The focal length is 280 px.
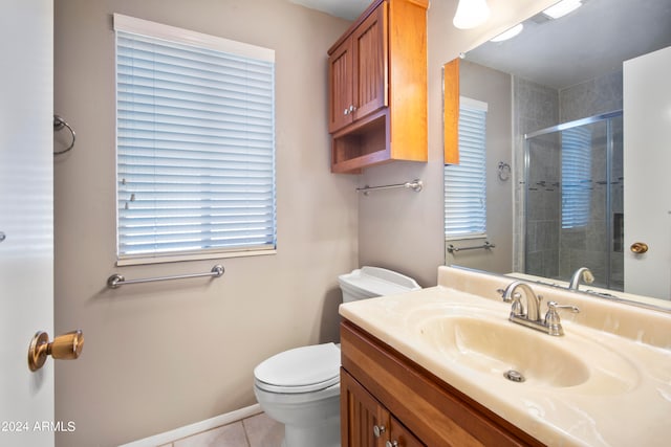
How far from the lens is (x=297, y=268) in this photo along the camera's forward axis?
177 centimetres

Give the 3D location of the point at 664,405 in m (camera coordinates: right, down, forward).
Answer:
(0.57, 0.32, 0.48)

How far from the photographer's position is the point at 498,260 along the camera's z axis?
1.11 meters

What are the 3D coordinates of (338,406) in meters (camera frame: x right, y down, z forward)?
(0.01, 0.83, 1.25)

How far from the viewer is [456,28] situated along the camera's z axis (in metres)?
1.24

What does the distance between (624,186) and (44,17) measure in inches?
58.4

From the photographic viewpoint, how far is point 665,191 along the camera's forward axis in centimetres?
72

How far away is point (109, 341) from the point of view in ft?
4.38

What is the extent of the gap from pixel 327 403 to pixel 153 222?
1.22m

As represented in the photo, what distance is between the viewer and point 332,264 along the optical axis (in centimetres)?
188

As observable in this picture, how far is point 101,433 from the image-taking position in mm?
1323

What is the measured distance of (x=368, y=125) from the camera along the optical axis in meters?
1.53

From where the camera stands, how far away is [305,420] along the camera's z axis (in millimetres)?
1200

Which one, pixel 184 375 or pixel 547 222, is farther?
pixel 184 375

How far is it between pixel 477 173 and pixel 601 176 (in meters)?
0.43

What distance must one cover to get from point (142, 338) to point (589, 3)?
223 centimetres

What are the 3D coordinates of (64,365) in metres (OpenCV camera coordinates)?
(-1.25, 0.66, 1.28)

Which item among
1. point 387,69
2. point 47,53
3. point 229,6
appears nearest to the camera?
point 47,53

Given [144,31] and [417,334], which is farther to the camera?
[144,31]

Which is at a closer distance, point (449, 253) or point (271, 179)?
point (449, 253)

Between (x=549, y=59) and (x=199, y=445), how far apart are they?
2290 mm

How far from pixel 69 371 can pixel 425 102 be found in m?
2.11

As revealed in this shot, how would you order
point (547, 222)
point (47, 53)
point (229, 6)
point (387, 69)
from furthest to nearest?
point (229, 6) > point (387, 69) > point (547, 222) > point (47, 53)
